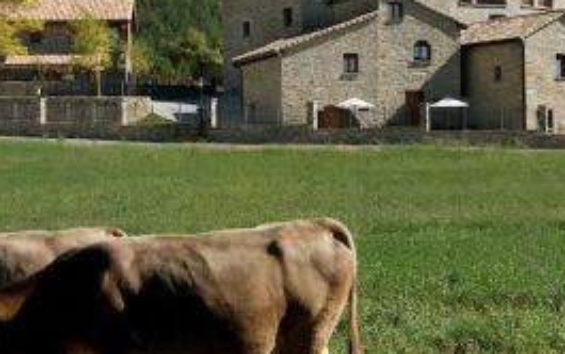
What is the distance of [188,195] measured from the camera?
3571 centimetres

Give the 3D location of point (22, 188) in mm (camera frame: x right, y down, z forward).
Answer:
(-7907, 347, 38740)

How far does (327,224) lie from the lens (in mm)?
10070

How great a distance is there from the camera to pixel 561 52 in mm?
66561

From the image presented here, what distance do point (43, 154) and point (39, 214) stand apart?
21.6 metres

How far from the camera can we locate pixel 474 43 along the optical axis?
68334 mm

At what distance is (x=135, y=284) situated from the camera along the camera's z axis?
940 centimetres

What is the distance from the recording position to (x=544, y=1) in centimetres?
7801

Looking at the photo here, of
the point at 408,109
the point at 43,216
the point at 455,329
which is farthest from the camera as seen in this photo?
the point at 408,109

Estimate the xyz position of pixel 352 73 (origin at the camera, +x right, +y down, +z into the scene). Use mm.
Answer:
(3711, -5455, 66636)

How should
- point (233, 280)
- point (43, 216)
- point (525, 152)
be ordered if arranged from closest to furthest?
1. point (233, 280)
2. point (43, 216)
3. point (525, 152)

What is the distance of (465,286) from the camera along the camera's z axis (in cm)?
1802

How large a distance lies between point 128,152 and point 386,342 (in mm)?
39246

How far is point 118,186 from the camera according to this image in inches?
1542

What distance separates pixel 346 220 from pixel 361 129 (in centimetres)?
3127

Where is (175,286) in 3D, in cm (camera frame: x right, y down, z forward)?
(-78, 80, 939)

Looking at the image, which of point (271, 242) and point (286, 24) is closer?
point (271, 242)

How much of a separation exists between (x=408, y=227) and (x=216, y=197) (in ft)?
29.7

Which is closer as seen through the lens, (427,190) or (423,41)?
(427,190)

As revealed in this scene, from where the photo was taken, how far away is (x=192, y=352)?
937 cm

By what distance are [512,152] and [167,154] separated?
14.4m

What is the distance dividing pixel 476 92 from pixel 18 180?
33131 mm

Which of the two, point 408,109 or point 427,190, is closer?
point 427,190
